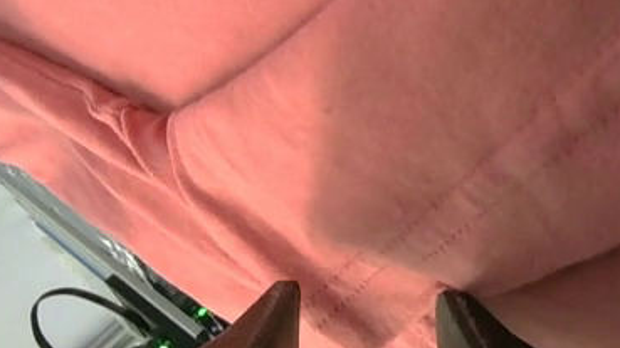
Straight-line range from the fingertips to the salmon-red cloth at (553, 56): 0.086 meters.
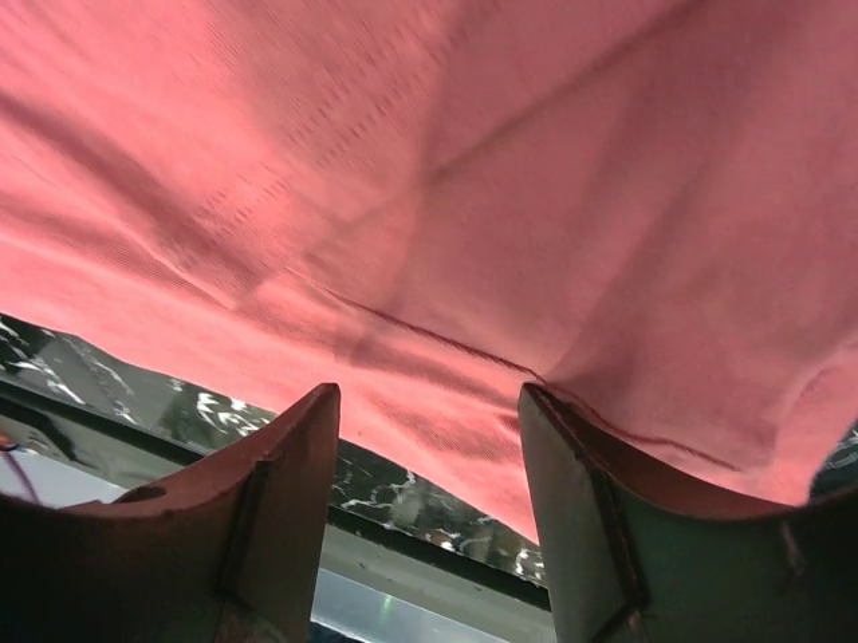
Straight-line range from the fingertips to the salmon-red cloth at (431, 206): 0.061 meters.
